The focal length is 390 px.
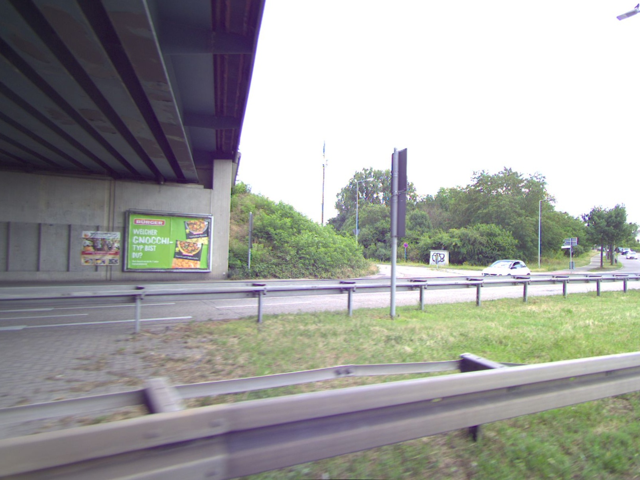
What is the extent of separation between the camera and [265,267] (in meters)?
22.4

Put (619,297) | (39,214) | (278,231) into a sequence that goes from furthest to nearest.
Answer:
1. (278,231)
2. (39,214)
3. (619,297)

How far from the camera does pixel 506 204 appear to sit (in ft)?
182

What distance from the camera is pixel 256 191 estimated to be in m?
35.2

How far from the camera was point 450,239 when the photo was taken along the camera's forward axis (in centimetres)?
5169

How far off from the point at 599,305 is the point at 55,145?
67.4 feet

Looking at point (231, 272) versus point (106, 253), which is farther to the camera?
point (231, 272)

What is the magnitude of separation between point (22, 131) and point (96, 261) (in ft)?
21.3

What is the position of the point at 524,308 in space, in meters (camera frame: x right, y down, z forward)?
(5.22, 1.68, 9.70)

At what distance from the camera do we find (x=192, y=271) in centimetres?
2021

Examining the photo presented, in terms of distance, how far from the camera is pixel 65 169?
1976 cm

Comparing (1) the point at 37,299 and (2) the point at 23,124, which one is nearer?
(1) the point at 37,299

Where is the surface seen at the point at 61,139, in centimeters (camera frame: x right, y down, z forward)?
(-888, -334, 1427)

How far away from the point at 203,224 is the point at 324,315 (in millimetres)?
13815

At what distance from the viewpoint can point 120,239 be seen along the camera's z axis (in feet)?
62.3

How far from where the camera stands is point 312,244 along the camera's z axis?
25224mm

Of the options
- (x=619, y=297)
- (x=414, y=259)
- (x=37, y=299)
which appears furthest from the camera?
(x=414, y=259)

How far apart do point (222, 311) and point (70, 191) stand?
41.3 feet

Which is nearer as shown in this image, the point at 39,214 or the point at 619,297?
the point at 619,297

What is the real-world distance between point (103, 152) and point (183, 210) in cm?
476

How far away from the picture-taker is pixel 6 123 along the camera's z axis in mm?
12794

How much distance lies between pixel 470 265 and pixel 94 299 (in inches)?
1949

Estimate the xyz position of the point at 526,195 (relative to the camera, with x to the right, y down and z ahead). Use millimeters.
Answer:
(31099, -6519, 57197)
